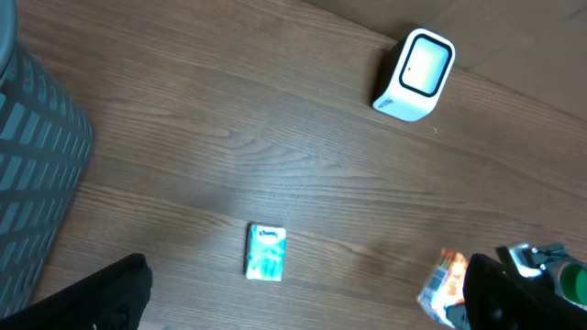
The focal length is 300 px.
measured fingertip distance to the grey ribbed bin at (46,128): 0.265 m
